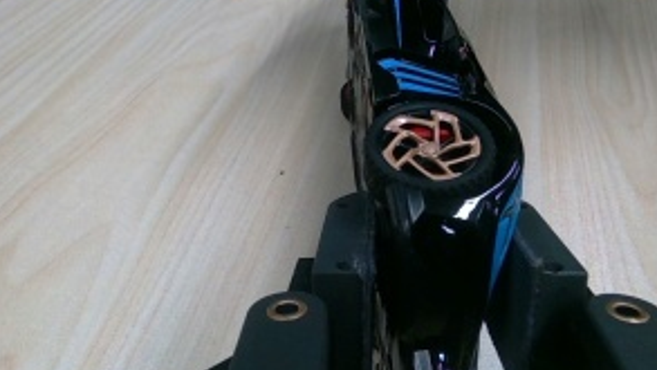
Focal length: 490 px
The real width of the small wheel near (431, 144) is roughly 0.02 metres.
